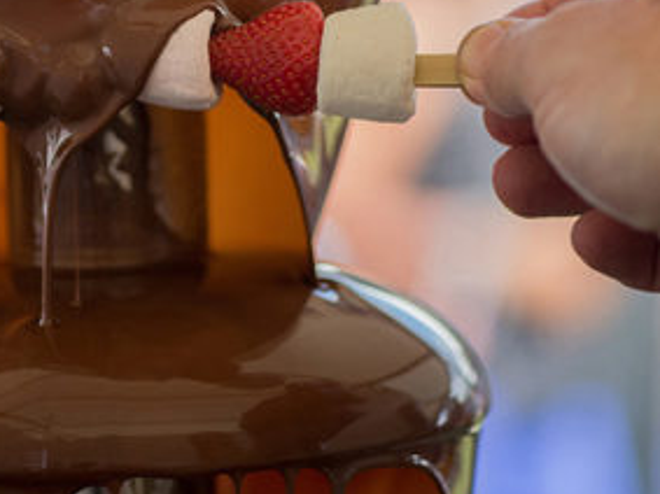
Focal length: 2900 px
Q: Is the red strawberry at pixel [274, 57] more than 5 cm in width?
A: No.
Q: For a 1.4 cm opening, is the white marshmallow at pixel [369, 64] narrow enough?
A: No.
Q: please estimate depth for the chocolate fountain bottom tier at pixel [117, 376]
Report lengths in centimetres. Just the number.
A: 68
